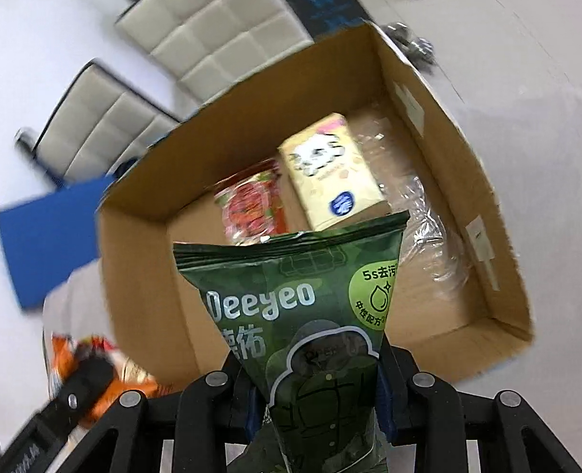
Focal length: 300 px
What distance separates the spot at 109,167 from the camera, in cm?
82.4 cm
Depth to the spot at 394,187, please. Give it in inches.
10.0 in
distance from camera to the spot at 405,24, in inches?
40.4 in
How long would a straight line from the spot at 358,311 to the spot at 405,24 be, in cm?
146.2 cm
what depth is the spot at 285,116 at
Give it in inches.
10.1 in
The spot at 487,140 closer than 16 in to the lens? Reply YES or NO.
YES
